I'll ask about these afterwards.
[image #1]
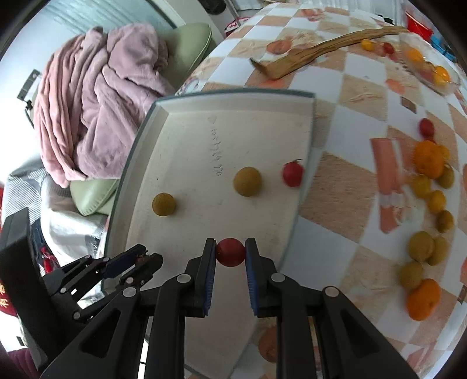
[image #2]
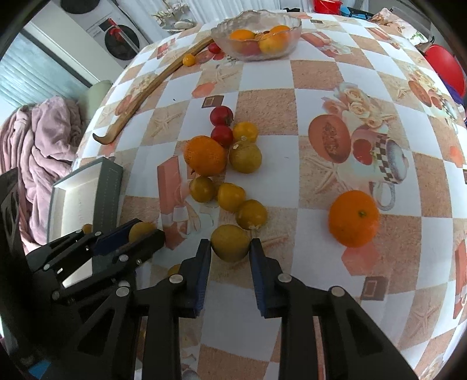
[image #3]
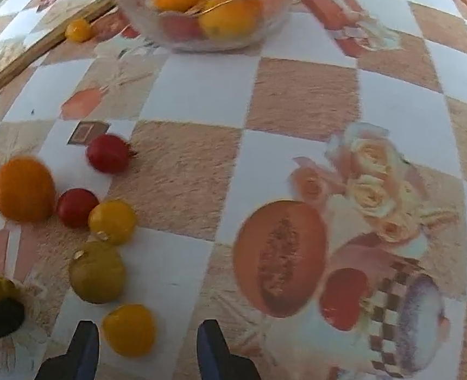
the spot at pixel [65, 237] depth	158 mm.
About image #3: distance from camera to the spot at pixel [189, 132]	184 mm.
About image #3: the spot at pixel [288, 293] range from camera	135 mm.
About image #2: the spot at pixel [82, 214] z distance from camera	214 mm.
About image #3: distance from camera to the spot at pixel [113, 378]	120 mm.
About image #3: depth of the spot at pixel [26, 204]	148 mm.
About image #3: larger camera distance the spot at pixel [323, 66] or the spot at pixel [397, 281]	The spot at pixel [323, 66].
